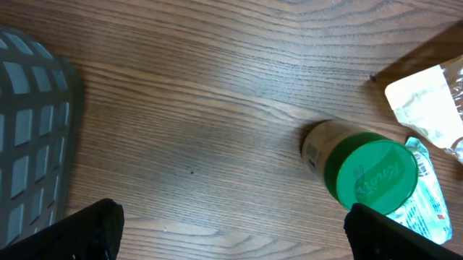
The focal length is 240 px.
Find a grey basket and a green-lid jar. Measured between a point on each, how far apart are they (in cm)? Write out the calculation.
Grey basket: at (40, 86), depth: about 15.8 cm
Green-lid jar: at (364, 165), depth: about 17.8 cm
Difference in the image plane: about 23.8 cm
Depth difference = 17.8 - 15.8 = 2.0 cm
Total distance = sqrt(difference in the image plane^2 + depth difference^2) = sqrt(23.8^2 + 2.0^2) = 23.9 cm
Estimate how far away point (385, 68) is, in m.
0.245
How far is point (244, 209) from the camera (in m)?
0.273
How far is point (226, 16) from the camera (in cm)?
22.9
